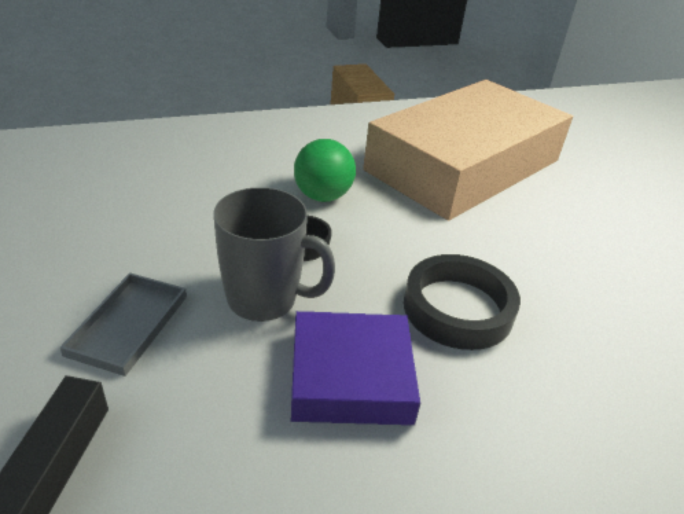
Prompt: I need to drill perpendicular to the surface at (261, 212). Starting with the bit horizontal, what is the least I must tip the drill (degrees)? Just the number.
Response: 1

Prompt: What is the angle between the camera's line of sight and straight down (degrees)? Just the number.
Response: 52

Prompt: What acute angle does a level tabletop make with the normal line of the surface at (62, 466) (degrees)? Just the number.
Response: 0

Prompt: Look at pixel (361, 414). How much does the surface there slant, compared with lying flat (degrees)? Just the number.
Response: 90

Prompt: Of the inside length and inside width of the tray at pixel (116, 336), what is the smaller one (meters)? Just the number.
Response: 0.050

